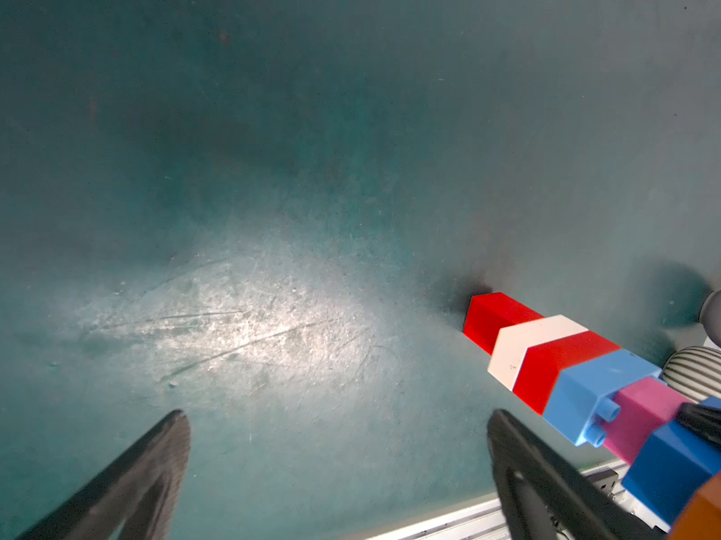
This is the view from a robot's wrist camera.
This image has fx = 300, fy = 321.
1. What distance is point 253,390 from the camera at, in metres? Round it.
0.17 m from the camera.
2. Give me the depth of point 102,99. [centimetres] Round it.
Looks like 11 cm.
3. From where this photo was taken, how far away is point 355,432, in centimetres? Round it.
It's about 22 cm away.
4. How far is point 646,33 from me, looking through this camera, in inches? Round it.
The camera is 10 in from point 646,33.
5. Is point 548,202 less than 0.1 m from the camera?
no
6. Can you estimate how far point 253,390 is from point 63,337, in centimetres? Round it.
I'd say 9 cm.
